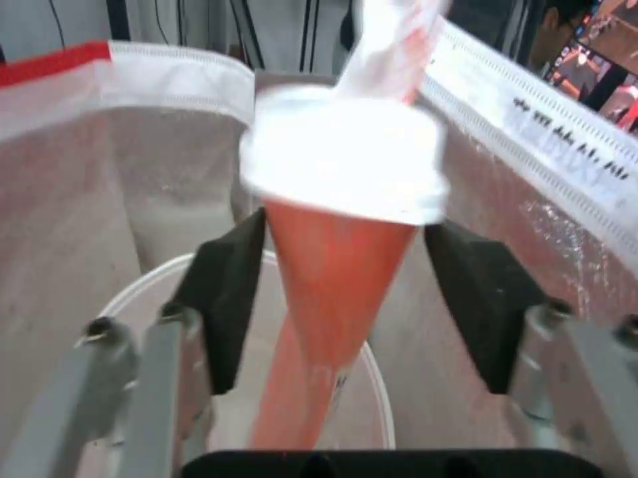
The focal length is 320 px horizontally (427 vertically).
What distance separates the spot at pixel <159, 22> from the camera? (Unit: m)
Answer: 1.32 meters
